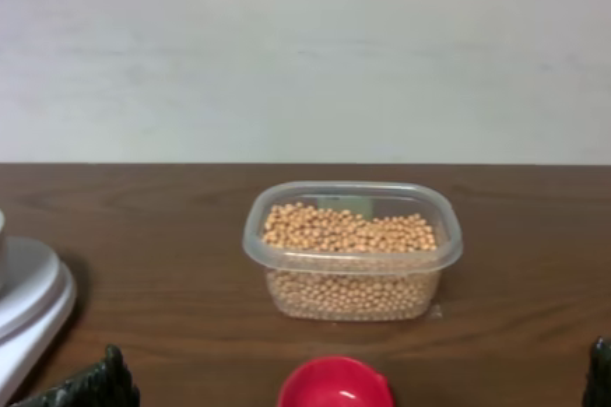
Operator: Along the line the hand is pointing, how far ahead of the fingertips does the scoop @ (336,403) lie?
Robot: That'd be 0.132 meters.
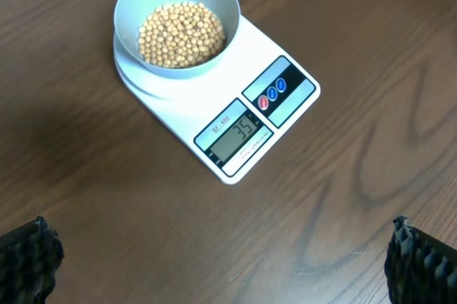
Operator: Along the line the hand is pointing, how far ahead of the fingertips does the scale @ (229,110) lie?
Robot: That'd be 0.264 meters.
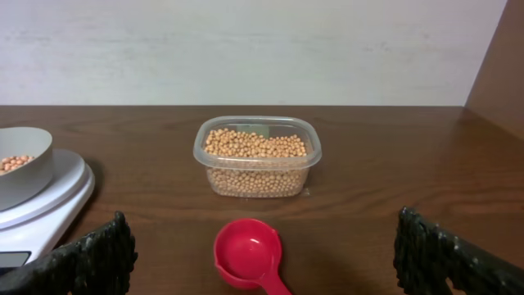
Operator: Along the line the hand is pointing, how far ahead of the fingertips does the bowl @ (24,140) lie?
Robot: That'd be 0.231 meters.
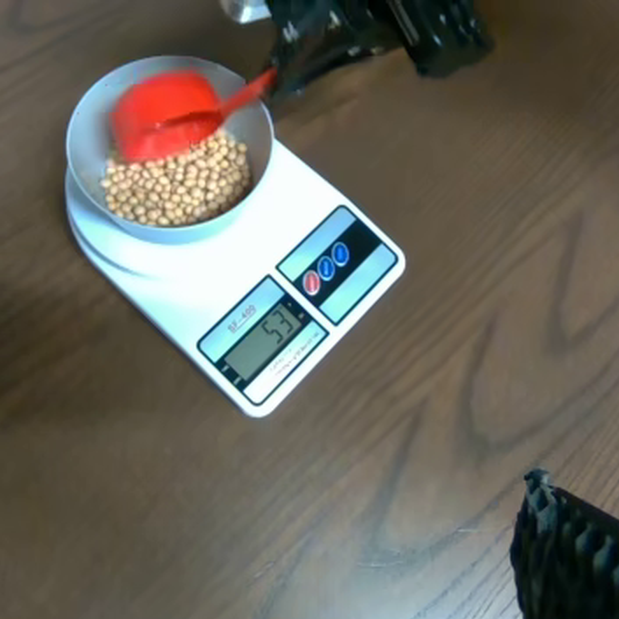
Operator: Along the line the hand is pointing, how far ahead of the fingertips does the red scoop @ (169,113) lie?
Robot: That'd be 0.244 meters.
